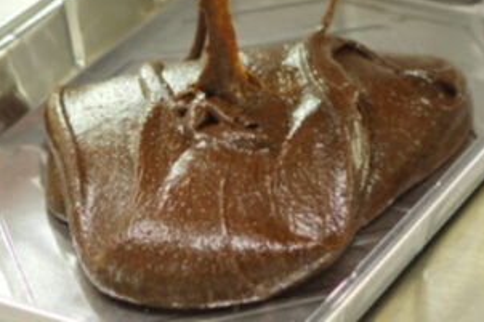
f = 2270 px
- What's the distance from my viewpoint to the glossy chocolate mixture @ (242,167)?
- The camera is 90.5 cm from the glossy chocolate mixture @ (242,167).
